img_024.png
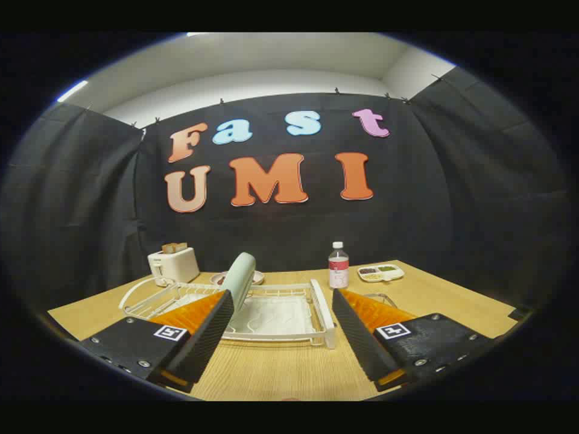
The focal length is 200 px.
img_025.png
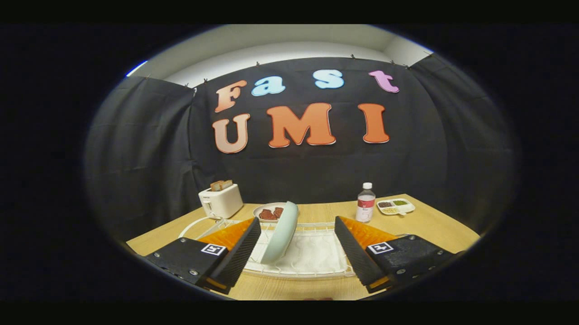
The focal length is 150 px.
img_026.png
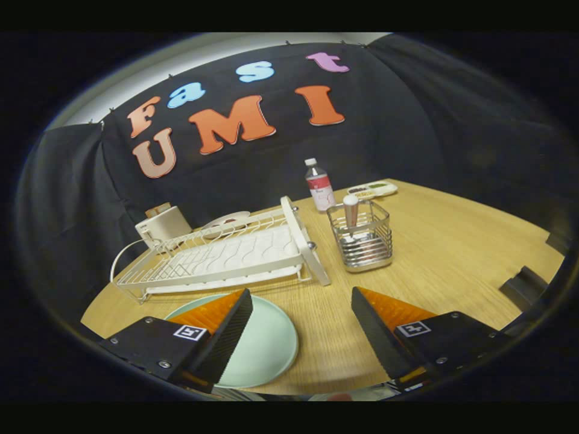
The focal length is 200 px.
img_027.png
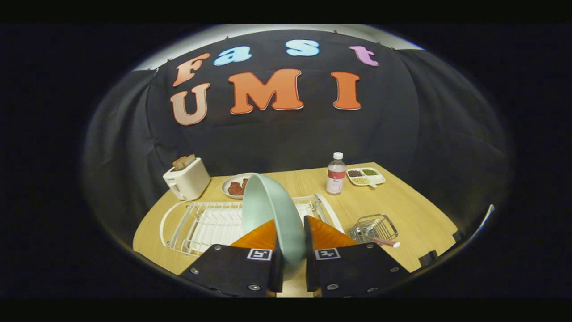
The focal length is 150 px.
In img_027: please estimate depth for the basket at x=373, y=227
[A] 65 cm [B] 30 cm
[B] 30 cm
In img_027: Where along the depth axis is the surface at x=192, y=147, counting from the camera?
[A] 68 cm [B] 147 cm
[A] 68 cm
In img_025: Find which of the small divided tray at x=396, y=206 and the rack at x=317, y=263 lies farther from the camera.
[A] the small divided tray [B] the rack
[A] the small divided tray
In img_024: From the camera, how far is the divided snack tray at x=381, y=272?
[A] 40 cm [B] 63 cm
[B] 63 cm
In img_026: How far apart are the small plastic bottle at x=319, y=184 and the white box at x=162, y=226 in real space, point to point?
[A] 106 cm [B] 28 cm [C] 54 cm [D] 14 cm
[C] 54 cm
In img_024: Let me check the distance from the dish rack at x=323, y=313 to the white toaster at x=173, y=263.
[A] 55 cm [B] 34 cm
[A] 55 cm
